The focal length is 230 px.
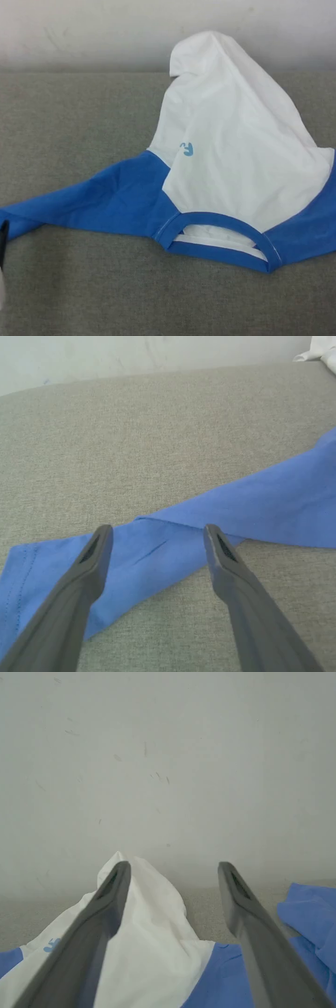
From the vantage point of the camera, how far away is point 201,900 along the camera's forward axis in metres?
0.400

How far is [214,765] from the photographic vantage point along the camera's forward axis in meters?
0.457

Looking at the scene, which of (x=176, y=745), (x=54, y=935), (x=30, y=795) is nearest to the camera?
(x=54, y=935)

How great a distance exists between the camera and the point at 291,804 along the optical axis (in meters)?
0.467

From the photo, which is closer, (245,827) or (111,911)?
(111,911)

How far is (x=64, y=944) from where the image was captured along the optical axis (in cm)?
6.9

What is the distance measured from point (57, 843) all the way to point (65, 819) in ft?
0.245

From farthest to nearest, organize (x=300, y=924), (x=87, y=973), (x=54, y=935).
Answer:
(x=54, y=935)
(x=300, y=924)
(x=87, y=973)

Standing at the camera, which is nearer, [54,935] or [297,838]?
[54,935]

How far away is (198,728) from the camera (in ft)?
1.423

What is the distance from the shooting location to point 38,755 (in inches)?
19.84

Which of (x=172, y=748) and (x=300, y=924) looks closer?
(x=300, y=924)

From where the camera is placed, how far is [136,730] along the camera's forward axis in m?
0.452

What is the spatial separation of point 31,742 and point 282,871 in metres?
0.630

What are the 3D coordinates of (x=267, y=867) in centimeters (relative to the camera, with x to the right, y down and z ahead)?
(23.4, 6.4, 53.6)

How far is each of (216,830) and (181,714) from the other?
246 millimetres

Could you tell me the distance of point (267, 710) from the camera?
1.320 ft

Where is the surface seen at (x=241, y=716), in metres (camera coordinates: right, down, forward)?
(0.134, -0.226, 0.413)

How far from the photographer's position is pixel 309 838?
1.615 feet

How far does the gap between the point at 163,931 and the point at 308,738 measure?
0.419 meters

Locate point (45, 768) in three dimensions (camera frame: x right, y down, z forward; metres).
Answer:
(-0.272, -0.157, 0.515)

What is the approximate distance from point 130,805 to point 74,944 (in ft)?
1.541

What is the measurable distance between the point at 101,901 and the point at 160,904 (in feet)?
0.913
